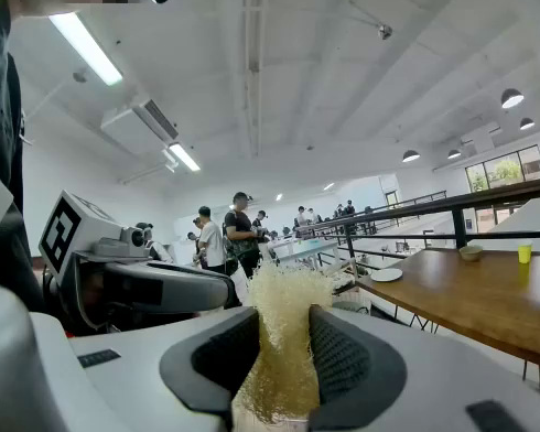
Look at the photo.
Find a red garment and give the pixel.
I can't answer that: there isn't a red garment in the photo.
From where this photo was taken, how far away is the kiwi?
I'd need a view that shows the kiwi, and this one doesn't.
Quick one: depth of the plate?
~0.68 metres.
